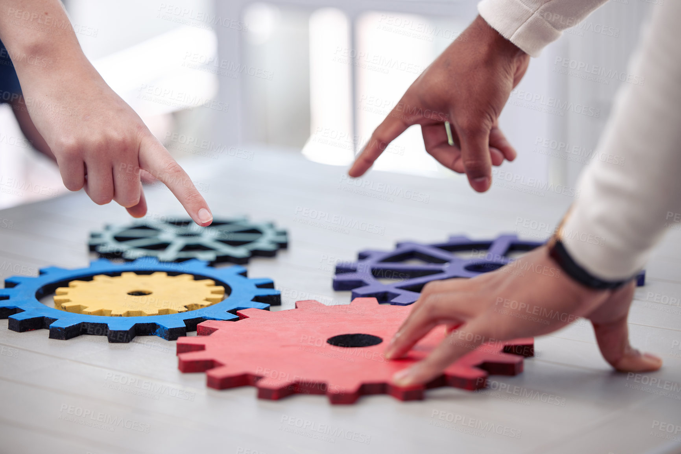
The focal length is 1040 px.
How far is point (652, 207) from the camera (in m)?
0.550
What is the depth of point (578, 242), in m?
0.571
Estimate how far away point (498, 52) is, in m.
0.822
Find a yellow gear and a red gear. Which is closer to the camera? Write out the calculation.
Yellow gear: pixel (137, 294), depth ≈ 82.0 cm
Red gear: pixel (324, 363), depth ≈ 65.9 cm
Comparison: 65.9 < 82.0
Closer: red gear
